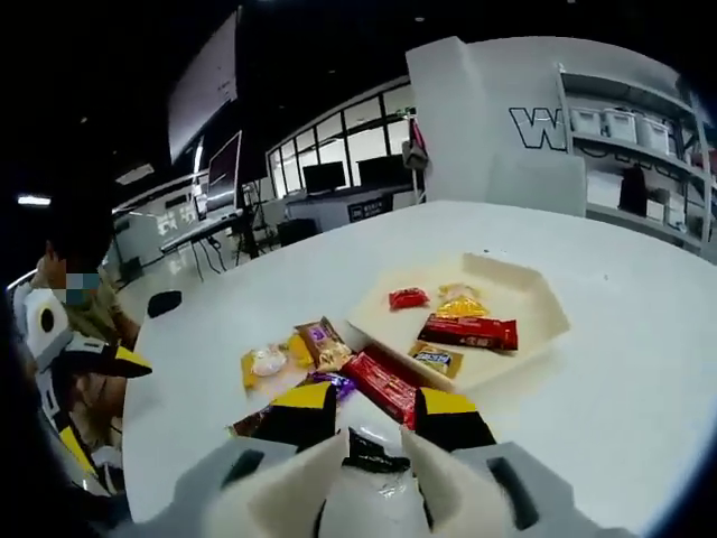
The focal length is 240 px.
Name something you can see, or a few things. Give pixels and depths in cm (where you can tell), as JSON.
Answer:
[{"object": "long red bar", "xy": [468, 332], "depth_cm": 18.4}, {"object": "seated person", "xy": [67, 269]}, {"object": "shallow cream tray", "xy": [538, 305], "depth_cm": 20.2}, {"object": "white table", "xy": [627, 404]}]

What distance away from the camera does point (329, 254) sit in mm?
491

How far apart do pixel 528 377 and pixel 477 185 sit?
2.401 meters

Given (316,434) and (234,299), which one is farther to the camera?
(234,299)

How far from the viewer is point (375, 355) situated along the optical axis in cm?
18.4

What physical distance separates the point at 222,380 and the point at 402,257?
342 millimetres

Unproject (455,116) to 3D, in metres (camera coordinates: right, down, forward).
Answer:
(0.867, -1.678, 1.883)

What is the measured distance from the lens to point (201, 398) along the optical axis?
0.162m

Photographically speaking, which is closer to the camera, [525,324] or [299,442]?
[299,442]

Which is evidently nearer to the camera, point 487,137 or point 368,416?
point 368,416

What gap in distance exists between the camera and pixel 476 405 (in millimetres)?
139

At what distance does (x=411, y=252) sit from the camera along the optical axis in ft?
1.436

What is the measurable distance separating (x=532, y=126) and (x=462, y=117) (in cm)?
74.6

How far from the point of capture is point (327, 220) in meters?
2.284

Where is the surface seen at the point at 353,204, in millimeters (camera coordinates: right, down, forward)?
(-159, -687, 2085)

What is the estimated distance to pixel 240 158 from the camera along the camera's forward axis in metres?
0.526

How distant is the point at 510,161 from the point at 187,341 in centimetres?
263.7

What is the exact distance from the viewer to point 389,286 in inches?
10.68
